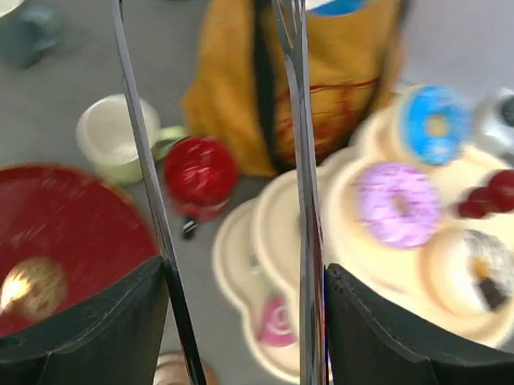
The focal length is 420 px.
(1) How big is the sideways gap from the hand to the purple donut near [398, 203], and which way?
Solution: right 10.8 centimetres
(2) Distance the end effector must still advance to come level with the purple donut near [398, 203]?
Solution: 12.0 centimetres
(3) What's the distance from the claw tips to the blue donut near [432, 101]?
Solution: 24.9 centimetres
